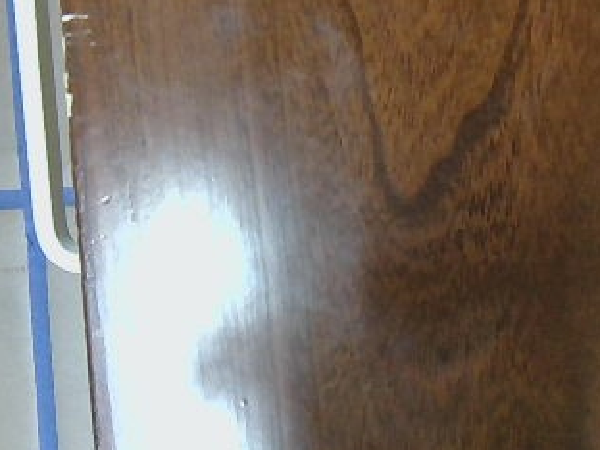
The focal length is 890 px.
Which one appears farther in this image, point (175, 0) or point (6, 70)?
point (6, 70)

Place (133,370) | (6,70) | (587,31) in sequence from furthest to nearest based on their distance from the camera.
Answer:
1. (6,70)
2. (133,370)
3. (587,31)

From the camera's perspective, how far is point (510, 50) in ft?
0.852

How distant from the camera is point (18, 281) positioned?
1.663 ft

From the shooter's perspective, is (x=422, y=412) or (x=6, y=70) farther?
(x=6, y=70)

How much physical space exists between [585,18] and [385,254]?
0.300ft

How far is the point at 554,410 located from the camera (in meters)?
0.270

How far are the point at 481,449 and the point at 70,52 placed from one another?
0.172 m

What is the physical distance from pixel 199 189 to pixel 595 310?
12.6 cm

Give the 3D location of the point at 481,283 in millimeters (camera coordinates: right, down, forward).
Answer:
(55, 18, 268)

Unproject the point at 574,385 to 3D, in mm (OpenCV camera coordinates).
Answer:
(85, 50, 269)

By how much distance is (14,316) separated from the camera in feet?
1.671

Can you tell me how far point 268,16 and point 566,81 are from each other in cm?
9.0

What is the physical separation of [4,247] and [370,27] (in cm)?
31.0

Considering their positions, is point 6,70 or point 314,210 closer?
point 314,210

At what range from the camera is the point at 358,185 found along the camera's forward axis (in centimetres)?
26.9

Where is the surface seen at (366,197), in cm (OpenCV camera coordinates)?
(2.0, -0.8, 26.9)

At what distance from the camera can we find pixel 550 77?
259mm

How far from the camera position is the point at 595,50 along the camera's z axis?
25.7cm

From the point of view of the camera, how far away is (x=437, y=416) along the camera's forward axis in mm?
274

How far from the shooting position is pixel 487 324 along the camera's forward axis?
269 millimetres

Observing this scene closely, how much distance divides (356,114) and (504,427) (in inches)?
4.23

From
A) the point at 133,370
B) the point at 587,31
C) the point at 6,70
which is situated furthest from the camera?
the point at 6,70
